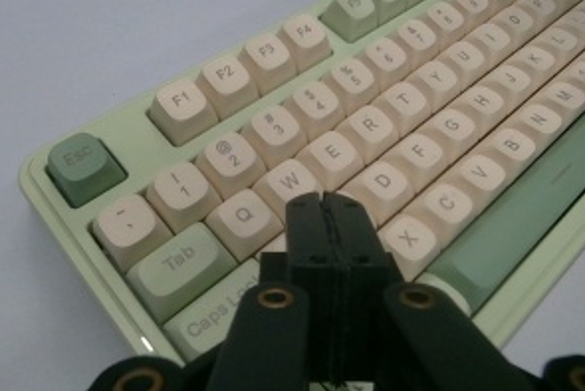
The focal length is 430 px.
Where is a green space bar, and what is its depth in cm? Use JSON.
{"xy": [474, 264], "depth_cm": 12.8}
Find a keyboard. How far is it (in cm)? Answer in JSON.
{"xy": [467, 96], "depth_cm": 16.3}
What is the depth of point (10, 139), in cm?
18.3
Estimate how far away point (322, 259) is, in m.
0.079
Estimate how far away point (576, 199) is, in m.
0.150
